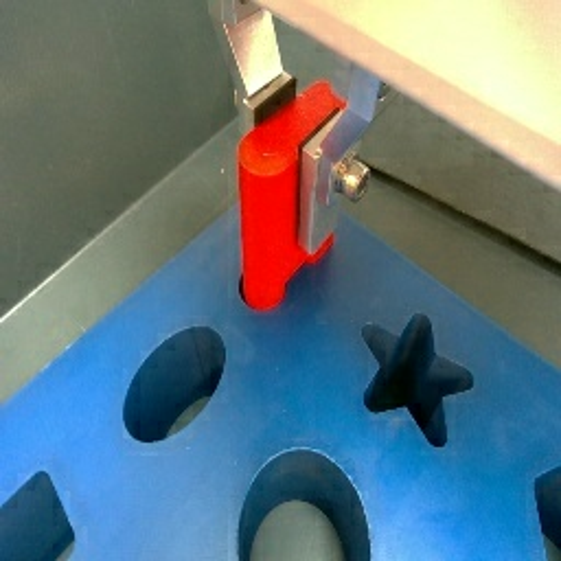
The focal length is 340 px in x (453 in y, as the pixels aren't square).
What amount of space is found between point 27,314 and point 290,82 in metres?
0.203

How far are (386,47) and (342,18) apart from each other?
11 mm

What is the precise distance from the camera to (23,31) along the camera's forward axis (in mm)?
197

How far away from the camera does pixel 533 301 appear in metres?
0.220

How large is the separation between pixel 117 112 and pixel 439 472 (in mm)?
258

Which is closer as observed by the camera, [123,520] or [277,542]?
[123,520]

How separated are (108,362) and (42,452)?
33 millimetres

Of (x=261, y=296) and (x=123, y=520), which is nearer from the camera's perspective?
(x=123, y=520)

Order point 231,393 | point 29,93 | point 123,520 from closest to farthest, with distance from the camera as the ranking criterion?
point 123,520, point 231,393, point 29,93

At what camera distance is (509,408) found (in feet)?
0.434

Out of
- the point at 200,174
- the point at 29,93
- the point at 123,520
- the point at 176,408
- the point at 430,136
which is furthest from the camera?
the point at 200,174

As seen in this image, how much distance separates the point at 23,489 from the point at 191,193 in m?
0.191

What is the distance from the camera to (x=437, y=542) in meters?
0.107

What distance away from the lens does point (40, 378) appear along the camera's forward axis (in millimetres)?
143

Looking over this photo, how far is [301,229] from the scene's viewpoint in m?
0.136

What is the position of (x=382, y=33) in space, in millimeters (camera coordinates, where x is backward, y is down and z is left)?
(-72, -39, -23)

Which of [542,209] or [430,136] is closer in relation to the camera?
[542,209]

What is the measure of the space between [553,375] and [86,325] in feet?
0.804

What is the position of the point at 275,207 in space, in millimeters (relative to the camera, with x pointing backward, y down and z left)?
(-123, -20, 0)

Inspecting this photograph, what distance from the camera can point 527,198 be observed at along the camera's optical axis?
23.2 cm

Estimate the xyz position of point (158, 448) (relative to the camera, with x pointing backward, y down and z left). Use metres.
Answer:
(-0.127, 0.047, 0.043)

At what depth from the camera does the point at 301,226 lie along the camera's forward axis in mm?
135

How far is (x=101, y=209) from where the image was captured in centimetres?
25.4
